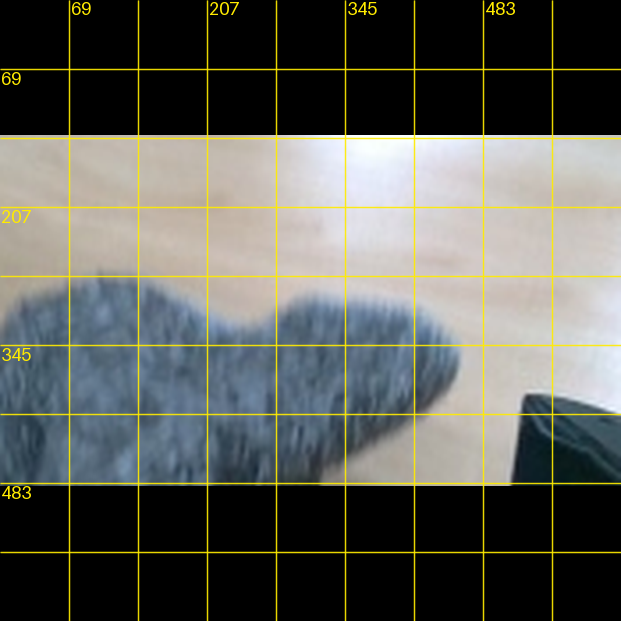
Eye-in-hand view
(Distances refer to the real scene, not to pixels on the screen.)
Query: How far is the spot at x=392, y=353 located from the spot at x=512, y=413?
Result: ~6.4 cm
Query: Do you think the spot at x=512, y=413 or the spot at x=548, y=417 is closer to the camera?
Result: The spot at x=548, y=417
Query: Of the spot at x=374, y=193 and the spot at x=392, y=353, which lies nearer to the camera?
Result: The spot at x=392, y=353
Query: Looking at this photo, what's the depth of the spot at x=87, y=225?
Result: ~28.8 cm
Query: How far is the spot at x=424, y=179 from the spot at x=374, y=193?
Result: ~2.1 cm
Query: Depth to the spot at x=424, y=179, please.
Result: ~31.3 cm
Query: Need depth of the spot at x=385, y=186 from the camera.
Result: ~31.0 cm
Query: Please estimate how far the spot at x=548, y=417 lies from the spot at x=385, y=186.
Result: ~22.4 cm
